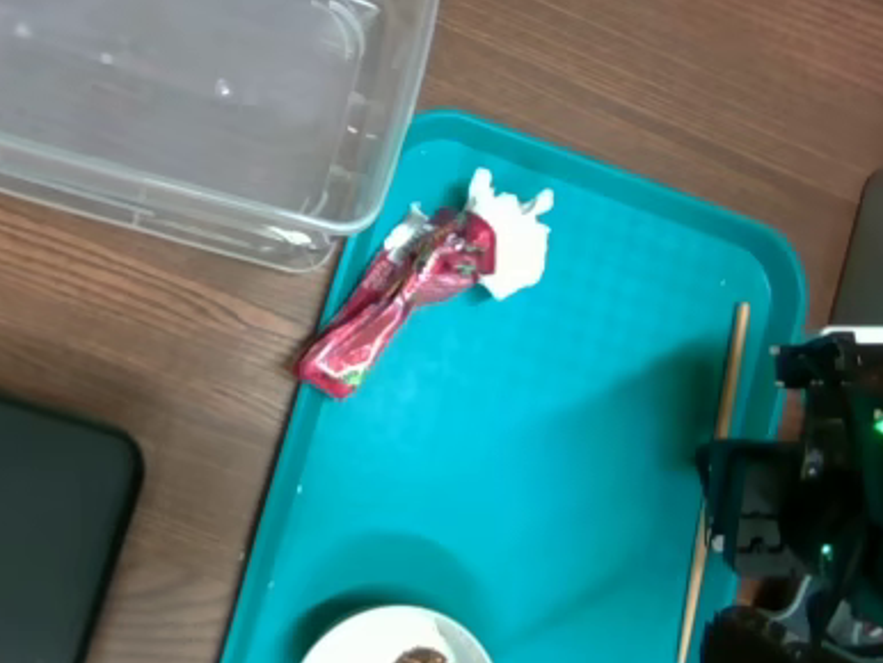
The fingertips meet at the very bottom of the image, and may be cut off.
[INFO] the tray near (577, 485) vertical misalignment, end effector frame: 20.1 cm down
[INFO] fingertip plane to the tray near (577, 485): 32.5 cm
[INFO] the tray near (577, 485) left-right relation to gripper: Right
